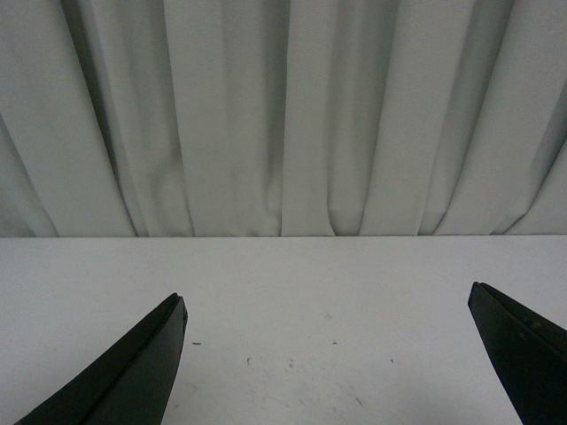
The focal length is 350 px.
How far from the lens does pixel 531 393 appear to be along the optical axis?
0.079 meters

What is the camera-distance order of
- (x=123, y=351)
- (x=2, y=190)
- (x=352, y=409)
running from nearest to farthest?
(x=123, y=351)
(x=352, y=409)
(x=2, y=190)

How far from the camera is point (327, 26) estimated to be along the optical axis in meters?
0.403

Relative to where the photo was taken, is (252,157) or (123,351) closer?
(123,351)

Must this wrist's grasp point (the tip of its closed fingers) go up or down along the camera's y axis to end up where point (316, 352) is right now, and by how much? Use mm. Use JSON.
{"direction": "down", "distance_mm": 133}

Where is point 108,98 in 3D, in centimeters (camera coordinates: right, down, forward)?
(-23.6, -15.9, 47.2)

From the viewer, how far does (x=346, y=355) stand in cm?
39.7

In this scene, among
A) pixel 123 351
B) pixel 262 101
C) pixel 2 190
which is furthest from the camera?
pixel 2 190

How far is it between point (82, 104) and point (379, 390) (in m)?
0.506

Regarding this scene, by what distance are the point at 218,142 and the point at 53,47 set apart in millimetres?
226

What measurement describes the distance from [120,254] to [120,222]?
58 millimetres

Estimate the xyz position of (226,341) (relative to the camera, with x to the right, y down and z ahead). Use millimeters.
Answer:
(-68, 148, 417)

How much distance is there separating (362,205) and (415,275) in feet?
0.438

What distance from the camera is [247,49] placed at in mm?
425

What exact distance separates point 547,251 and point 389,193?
0.281 metres

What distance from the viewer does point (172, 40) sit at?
41.1cm

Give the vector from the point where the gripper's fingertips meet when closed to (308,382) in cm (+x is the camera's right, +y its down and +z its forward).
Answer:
(1.8, 15.1, 26.8)

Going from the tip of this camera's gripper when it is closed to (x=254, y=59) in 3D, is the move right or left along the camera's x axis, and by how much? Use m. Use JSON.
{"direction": "left", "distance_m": 0.044}

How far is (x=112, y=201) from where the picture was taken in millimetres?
566

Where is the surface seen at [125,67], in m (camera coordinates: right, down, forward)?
(-0.197, -0.186, 0.436)

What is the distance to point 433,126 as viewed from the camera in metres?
0.463

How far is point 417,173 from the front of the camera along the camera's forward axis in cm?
51.0

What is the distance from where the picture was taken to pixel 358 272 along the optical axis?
52.5cm

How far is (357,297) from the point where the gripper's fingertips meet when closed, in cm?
39.8

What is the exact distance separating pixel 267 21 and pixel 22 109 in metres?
0.347

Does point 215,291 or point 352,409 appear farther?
point 215,291

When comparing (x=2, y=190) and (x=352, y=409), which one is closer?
(x=352, y=409)
